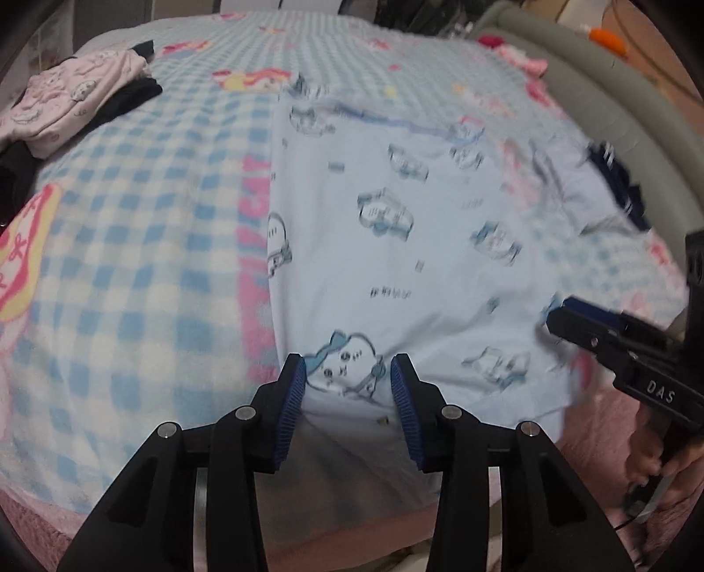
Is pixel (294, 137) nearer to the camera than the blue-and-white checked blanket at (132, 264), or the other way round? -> the blue-and-white checked blanket at (132, 264)
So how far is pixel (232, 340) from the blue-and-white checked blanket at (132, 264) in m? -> 0.069 meters
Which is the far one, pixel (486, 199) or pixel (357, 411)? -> pixel (486, 199)
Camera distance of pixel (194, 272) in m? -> 0.116 meters
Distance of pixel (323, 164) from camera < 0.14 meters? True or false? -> false
